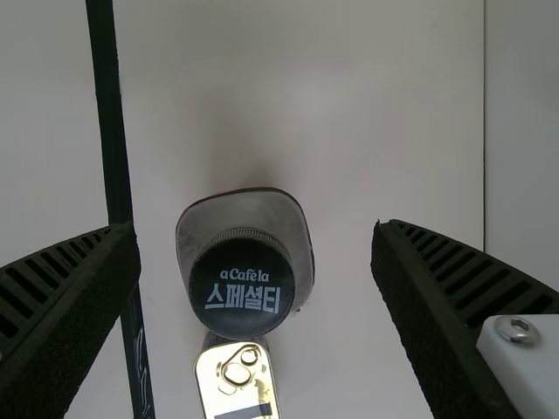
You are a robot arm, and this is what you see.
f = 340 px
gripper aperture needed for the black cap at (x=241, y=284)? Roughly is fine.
38 mm

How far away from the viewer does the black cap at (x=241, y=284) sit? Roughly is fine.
123 mm

